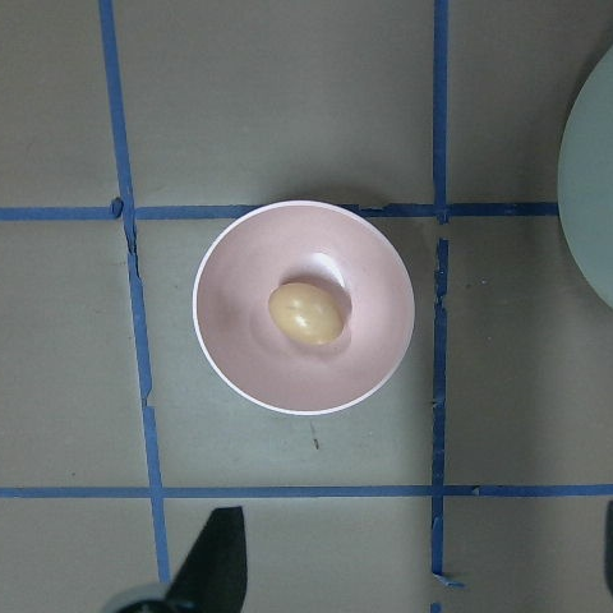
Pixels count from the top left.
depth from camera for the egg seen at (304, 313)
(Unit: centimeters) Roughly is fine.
It's roughly 43 centimeters from the lens.

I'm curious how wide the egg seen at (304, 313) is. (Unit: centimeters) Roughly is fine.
It's about 5 centimeters across.

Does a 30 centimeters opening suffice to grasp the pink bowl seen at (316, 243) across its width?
yes

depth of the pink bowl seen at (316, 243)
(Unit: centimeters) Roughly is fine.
The depth is 45 centimeters.

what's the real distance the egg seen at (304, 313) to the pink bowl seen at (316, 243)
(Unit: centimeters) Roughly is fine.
Close to 6 centimeters.

